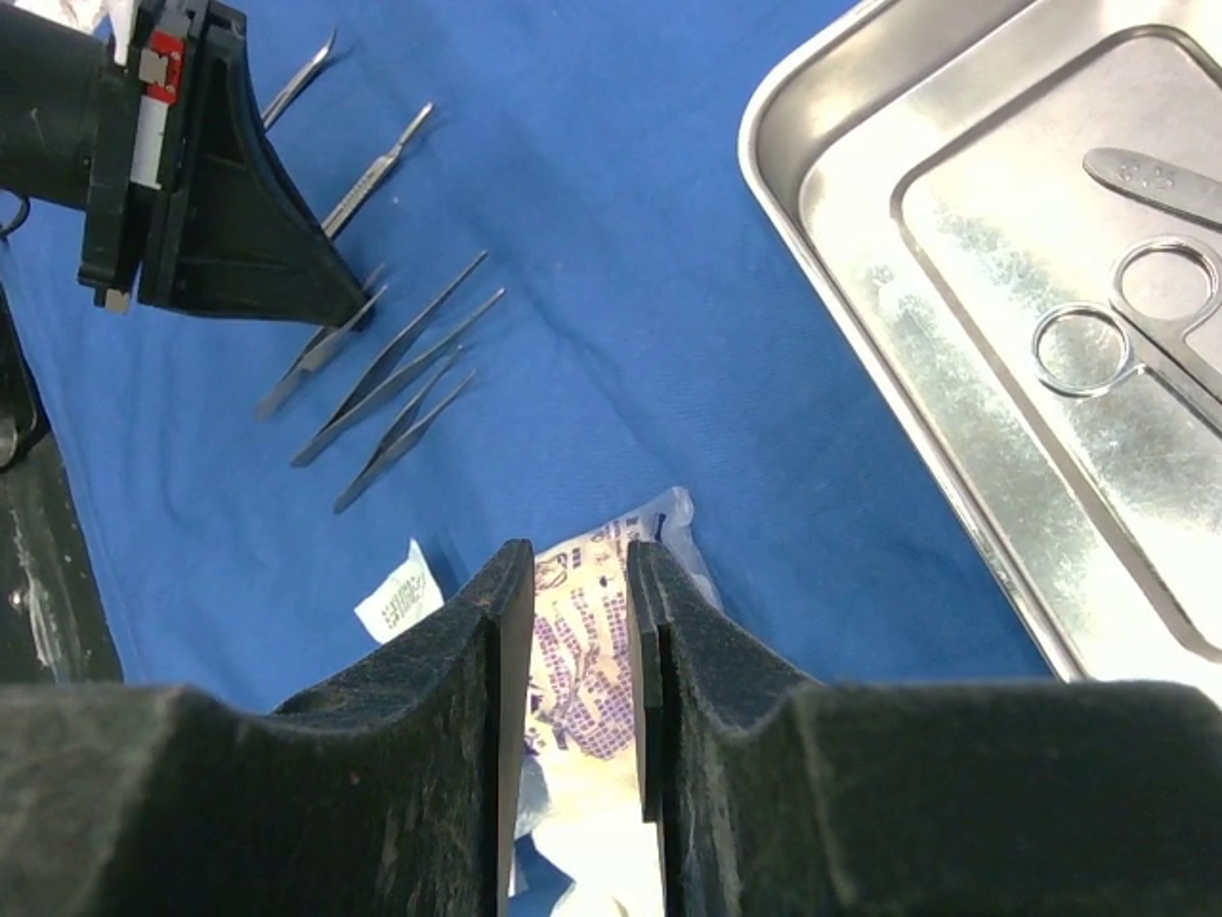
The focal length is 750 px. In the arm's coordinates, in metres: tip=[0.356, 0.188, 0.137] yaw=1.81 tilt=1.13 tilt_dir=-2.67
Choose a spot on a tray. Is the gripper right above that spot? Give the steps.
Tray: pixel (913, 144)
Where the gripper would land: (737, 575)
Error right in the picture ≈ 0.067 m
Error up in the picture ≈ 0.139 m
Picture right, in the arm's axes = (cos(yaw), sin(yaw)) = (cos(1.81), sin(1.81)) = (-0.237, 0.972)
Picture up, in the arm's axes = (-sin(yaw), cos(yaw)) = (-0.972, -0.237)
Move = error right · picture right + error up · picture up = 0.067 · (-0.237, 0.972) + 0.139 · (-0.972, -0.237) = (-0.151, 0.032) m
New position = tip + move = (0.356, 0.188) + (-0.151, 0.032) = (0.205, 0.220) m
Distance to move = √((-0.151)² + 0.032²) = 0.154 m
Lined up (within 0.02 m)? 0.154 ≥ 0.02, so no
